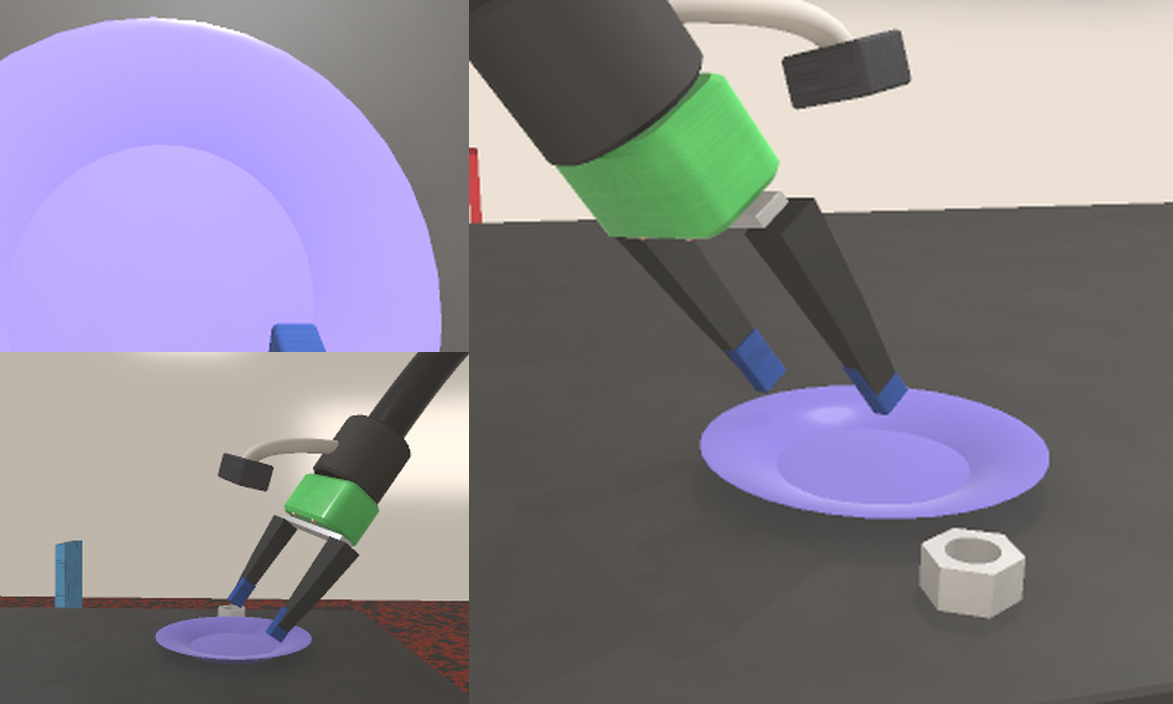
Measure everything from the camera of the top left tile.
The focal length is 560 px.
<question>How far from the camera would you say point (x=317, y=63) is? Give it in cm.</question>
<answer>18</answer>
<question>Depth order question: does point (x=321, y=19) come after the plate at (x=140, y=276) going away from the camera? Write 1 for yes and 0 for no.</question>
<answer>1</answer>
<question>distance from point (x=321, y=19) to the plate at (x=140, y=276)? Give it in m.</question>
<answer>0.10</answer>
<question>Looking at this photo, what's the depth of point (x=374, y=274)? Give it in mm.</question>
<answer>167</answer>
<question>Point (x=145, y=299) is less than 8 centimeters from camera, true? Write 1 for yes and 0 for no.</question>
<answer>0</answer>
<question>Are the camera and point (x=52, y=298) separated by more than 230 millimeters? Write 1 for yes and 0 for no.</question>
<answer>0</answer>
